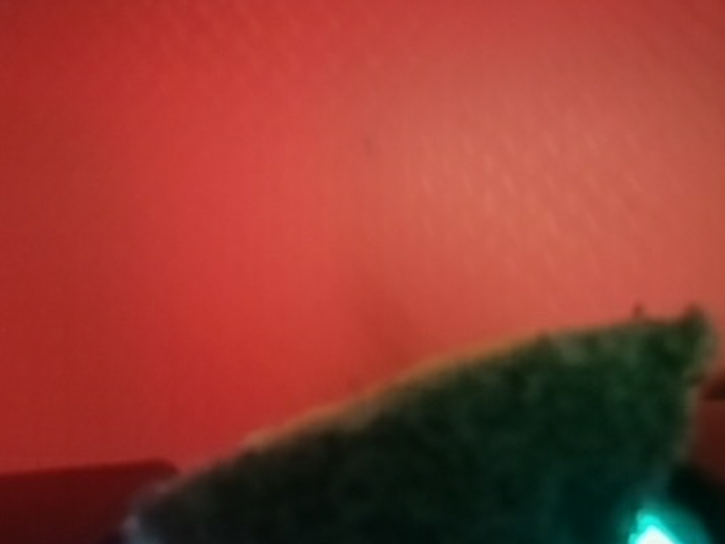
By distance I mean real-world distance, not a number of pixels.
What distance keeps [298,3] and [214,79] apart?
3.8cm

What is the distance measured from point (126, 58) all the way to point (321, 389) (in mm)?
130

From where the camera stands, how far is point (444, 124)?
0.218m

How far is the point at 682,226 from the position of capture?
21.1cm

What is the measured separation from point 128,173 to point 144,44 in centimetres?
4.4

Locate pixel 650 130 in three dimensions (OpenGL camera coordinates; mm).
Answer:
(92, 45, -211)

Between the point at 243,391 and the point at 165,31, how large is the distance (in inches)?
4.89

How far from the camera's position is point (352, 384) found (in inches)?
8.93

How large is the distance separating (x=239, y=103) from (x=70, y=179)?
0.213 feet

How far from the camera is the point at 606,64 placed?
0.211 m

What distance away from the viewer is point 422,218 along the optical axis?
0.220 metres

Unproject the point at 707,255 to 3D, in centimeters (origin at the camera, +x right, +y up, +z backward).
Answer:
(11.0, 0.5, -21.1)

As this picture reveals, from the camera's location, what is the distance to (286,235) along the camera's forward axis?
0.225 metres

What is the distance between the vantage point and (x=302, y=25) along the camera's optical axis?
0.724 ft

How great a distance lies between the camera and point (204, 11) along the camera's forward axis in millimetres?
224

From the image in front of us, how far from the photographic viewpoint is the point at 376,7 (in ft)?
0.714

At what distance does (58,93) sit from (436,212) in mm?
137

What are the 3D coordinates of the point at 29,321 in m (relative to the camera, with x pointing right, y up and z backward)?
(-0.116, -0.017, -0.237)
